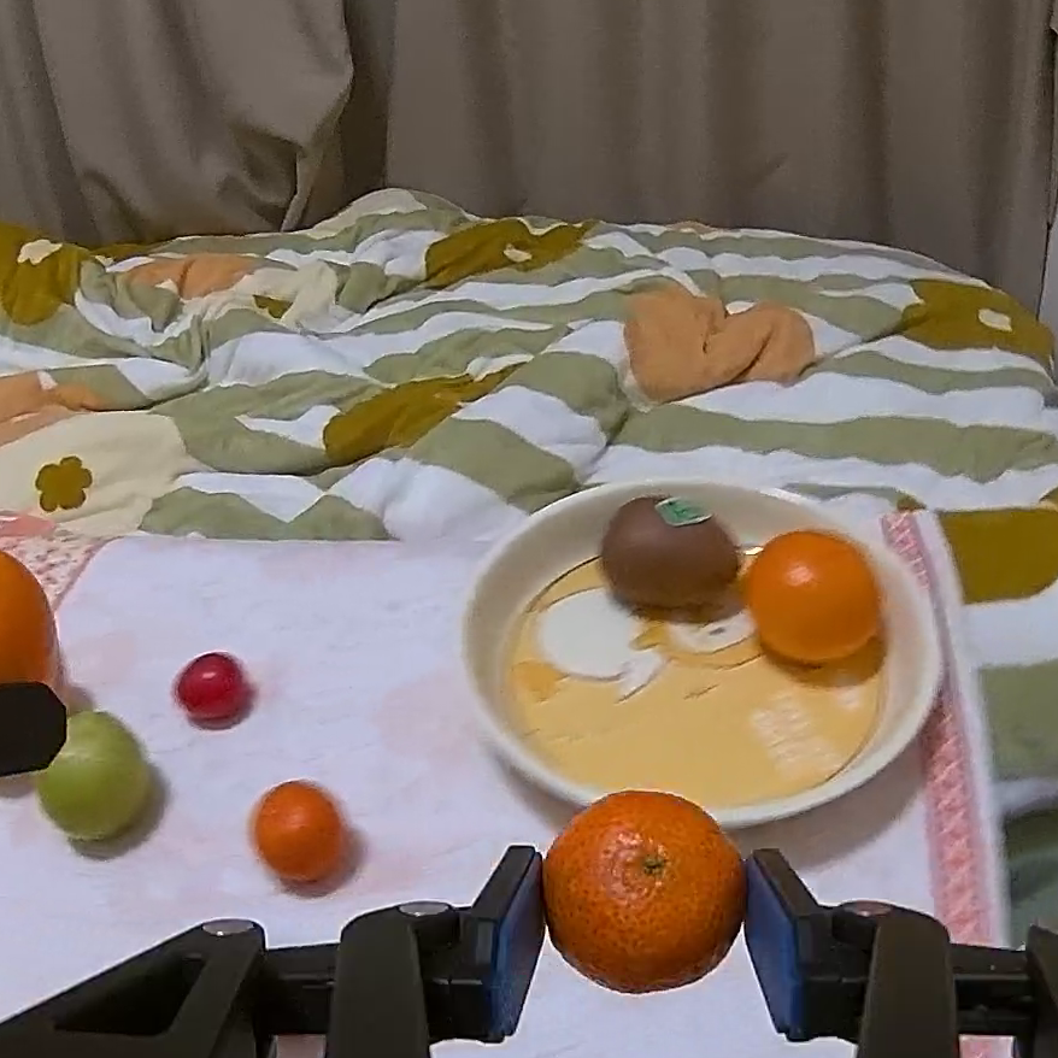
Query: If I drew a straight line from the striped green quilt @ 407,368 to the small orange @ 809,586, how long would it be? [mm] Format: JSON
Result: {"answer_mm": 740}
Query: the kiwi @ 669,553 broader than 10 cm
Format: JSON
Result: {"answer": false}
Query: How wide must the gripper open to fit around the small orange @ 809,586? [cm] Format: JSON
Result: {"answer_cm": 5.5}
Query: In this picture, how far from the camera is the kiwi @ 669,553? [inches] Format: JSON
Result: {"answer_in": 15.4}
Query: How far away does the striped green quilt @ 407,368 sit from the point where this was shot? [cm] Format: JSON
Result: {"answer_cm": 95.8}
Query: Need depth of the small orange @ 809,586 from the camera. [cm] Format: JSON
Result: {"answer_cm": 36.4}
